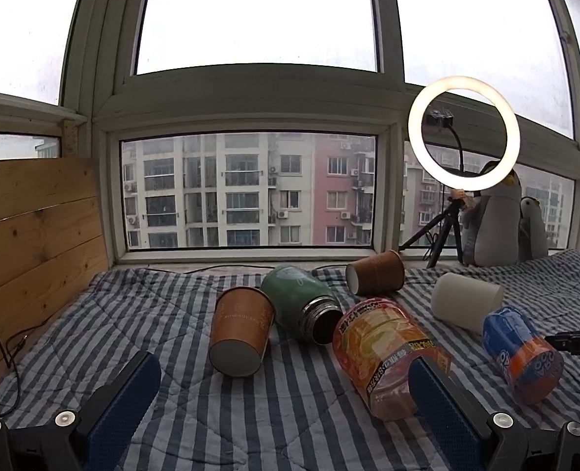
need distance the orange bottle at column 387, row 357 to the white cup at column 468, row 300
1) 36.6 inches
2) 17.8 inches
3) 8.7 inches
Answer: 3
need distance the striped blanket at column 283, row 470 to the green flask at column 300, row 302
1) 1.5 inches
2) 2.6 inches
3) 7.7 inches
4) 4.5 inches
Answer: 3
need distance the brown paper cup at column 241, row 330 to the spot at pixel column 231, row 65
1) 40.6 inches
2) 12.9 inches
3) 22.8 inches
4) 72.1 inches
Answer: 3
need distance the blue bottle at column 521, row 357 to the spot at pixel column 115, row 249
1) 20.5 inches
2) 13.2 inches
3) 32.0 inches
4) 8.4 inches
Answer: 3
